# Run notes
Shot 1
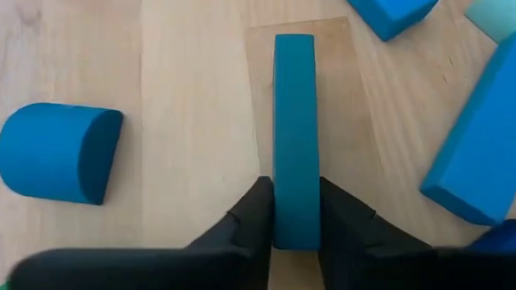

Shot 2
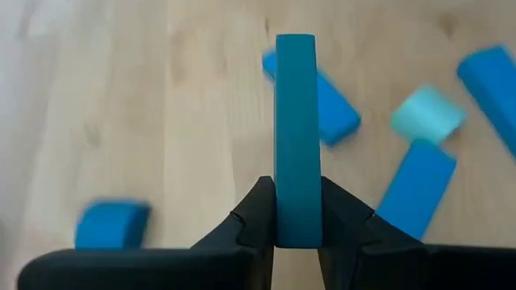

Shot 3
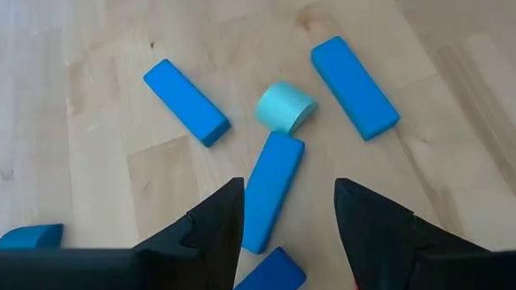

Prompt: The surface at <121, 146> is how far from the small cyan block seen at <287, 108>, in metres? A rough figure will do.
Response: About 0.13 metres

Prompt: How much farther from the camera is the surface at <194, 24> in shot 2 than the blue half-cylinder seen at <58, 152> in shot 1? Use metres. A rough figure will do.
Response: 0.14 metres

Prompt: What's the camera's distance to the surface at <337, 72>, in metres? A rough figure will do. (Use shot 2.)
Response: About 0.20 metres

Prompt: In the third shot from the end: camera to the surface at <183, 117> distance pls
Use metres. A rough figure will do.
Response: About 0.12 metres

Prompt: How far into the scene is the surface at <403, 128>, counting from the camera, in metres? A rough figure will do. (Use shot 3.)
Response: About 0.19 metres

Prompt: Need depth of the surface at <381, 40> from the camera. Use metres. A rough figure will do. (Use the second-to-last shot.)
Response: About 0.20 metres

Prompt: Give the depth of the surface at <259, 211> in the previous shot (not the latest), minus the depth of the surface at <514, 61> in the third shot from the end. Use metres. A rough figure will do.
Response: -0.03 metres

